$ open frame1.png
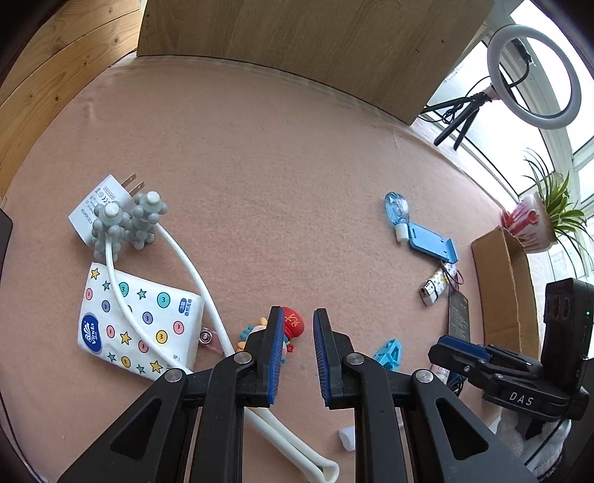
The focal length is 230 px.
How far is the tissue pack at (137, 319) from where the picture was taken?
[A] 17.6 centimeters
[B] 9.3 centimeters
B
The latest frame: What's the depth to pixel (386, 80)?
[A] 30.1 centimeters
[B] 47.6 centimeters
A
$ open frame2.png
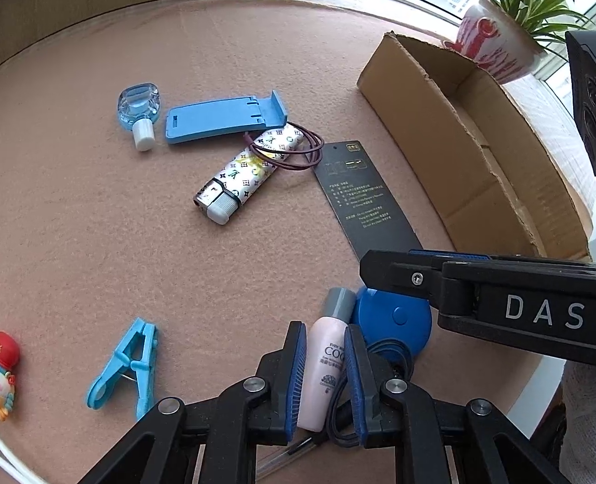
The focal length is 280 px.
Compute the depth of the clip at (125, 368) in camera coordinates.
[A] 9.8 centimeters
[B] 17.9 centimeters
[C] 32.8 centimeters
A
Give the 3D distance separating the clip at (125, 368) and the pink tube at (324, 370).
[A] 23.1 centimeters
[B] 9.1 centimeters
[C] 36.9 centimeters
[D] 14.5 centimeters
B
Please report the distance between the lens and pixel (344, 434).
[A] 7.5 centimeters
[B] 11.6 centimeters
B
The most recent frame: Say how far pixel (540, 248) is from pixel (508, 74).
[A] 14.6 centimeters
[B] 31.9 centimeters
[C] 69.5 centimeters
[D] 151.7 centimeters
B
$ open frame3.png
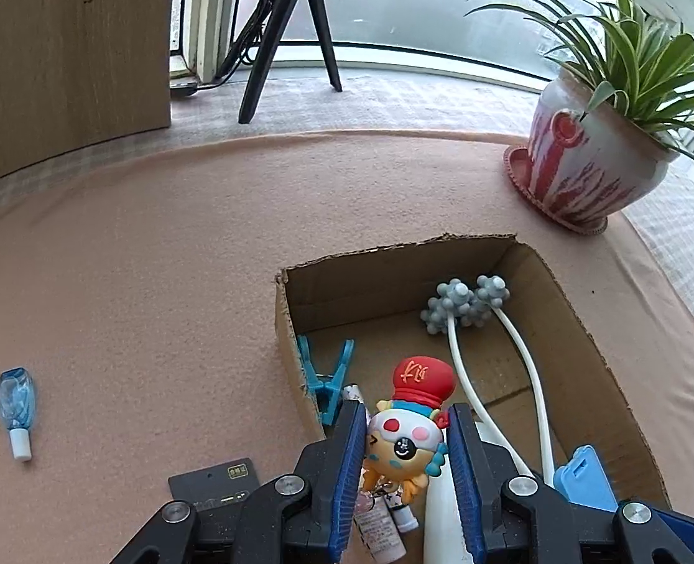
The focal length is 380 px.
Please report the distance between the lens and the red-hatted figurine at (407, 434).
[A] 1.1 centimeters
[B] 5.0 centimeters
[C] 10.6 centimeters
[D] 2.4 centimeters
C
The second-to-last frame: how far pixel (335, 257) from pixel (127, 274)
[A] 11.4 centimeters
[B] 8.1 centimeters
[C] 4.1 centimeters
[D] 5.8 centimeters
A
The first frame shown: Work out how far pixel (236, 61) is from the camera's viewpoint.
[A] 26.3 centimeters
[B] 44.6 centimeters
A
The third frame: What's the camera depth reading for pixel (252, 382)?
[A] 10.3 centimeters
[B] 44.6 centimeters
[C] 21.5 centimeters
C
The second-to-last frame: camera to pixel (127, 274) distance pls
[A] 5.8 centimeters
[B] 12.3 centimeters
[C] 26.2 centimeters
B
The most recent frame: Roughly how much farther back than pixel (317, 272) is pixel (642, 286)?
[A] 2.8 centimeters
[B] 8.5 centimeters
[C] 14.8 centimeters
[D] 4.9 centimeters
C
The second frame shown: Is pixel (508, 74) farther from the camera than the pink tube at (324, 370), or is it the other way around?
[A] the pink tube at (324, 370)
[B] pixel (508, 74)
B
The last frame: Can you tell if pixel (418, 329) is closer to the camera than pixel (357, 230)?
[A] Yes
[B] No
A
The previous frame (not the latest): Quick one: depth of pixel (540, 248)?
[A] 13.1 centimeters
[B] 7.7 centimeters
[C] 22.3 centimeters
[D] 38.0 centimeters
C
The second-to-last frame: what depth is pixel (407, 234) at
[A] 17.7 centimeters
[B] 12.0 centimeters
A
